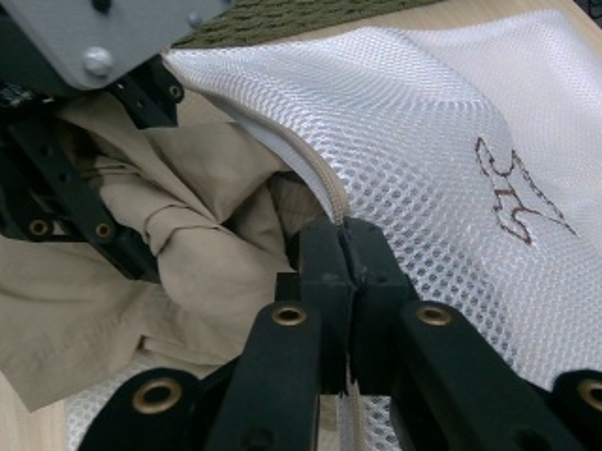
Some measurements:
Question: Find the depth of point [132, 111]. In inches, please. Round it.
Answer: 6 inches

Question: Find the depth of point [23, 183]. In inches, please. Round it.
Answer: 5 inches

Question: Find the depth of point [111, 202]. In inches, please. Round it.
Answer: 6 inches

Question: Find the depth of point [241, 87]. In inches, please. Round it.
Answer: 7 inches

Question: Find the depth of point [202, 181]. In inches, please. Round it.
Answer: 6 inches

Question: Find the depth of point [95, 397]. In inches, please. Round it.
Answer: 8 inches

